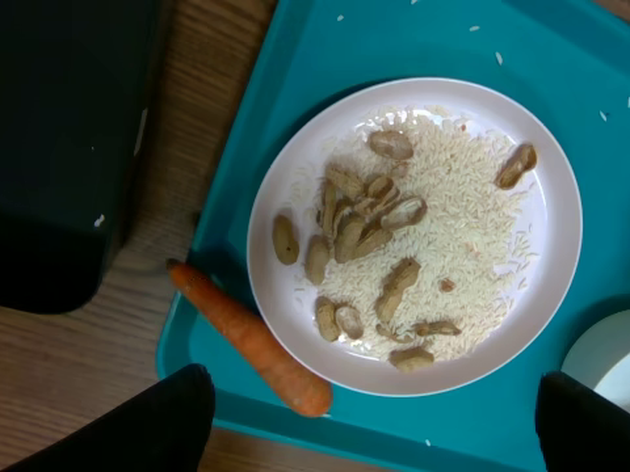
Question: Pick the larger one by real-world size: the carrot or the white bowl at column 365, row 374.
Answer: the white bowl

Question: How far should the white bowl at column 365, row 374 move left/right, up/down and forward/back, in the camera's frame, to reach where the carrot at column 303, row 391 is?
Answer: left 3.5cm, down 0.4cm, back 1.7cm

